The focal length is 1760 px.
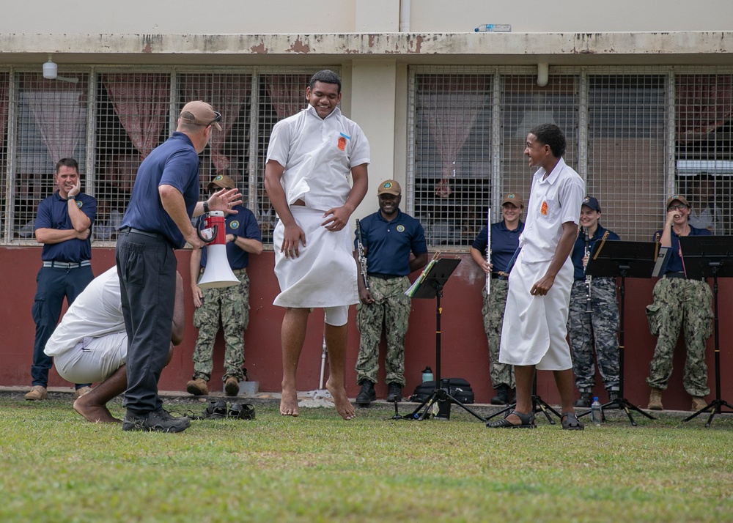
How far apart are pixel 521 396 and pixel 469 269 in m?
6.59

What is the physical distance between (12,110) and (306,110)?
903cm

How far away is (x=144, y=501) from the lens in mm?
5613

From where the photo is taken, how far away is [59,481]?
6199 mm

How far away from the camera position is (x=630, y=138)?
2034 cm

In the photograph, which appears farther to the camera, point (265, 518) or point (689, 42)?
point (689, 42)

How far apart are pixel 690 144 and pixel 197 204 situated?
1001 cm

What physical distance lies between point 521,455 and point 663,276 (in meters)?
9.94

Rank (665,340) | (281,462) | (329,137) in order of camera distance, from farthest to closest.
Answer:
1. (665,340)
2. (329,137)
3. (281,462)

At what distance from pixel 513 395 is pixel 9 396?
5.43m

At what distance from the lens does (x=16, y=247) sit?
20.6 m

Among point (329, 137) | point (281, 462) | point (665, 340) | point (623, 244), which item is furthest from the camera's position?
point (665, 340)

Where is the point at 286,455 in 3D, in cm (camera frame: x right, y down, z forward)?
(-38, 93, 841)

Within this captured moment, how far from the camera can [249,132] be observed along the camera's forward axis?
20969 mm

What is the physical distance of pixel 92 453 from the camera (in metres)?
8.02

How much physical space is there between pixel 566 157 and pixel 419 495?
14766 millimetres

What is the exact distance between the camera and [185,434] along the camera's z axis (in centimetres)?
1013

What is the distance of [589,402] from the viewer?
60.1 ft

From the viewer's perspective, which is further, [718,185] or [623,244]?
[718,185]

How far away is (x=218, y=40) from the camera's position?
19719mm

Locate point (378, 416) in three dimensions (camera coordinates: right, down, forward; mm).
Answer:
(103, 1325, 15000)

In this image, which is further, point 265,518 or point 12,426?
point 12,426

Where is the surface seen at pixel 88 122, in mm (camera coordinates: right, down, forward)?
(-3364, -1680, 21234)
